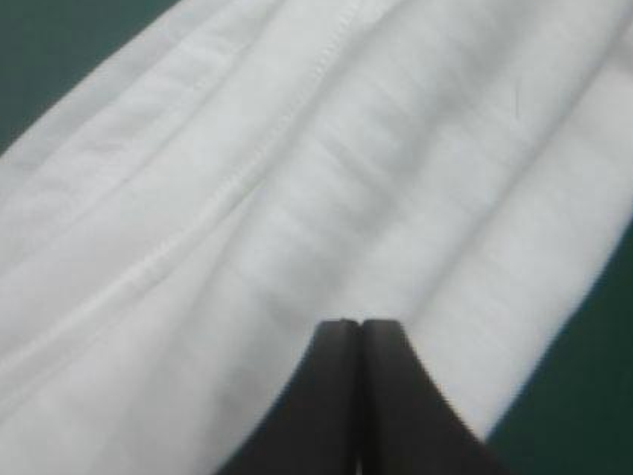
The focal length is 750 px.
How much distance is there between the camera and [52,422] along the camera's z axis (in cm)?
17.6

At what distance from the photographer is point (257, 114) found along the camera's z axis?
0.19 m

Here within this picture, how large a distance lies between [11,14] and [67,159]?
0.04 metres

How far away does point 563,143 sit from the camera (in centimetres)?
20.4

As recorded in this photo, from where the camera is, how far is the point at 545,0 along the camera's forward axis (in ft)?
0.65

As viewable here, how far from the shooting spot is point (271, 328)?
181mm

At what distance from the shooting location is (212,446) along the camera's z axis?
0.18 m

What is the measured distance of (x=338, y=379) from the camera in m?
0.10

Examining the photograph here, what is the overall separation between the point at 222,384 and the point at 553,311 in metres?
0.09

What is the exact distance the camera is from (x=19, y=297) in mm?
177

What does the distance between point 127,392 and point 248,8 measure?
0.10 metres

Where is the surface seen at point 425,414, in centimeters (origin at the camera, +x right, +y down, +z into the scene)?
(1.3, 2.0, 8.8)

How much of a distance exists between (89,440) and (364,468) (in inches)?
3.80

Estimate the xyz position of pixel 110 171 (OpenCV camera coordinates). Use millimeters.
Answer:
(-50, -16, 184)
